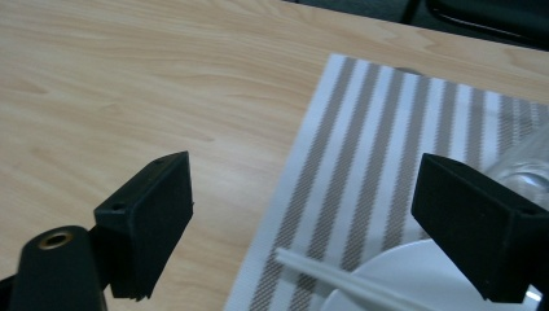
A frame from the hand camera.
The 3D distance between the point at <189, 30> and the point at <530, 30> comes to 62cm.
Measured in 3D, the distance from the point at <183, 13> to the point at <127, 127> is 15cm.
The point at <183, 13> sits 31cm from the camera.
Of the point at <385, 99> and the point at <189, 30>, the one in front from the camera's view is the point at <385, 99>.
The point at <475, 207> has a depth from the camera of 7cm.
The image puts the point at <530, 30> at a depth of 52cm.
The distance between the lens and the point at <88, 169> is 22cm.
